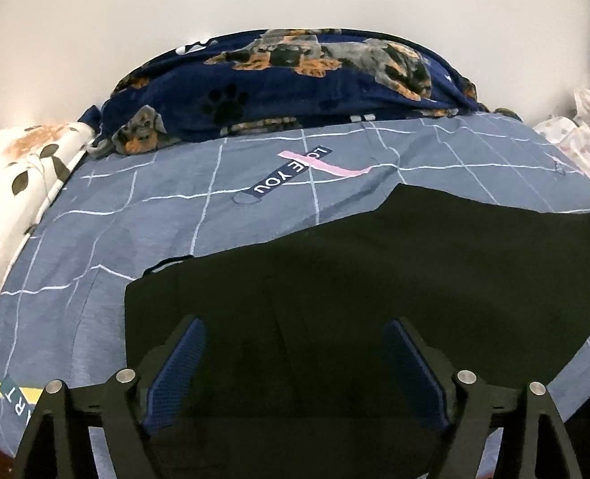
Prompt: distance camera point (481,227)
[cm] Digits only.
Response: 23.9

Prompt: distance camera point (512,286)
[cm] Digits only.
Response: 18.8

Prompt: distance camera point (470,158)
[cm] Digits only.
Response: 36.7

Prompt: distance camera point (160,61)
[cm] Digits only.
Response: 43.1

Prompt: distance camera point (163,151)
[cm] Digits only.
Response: 40.8

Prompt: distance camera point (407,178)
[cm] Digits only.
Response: 32.5

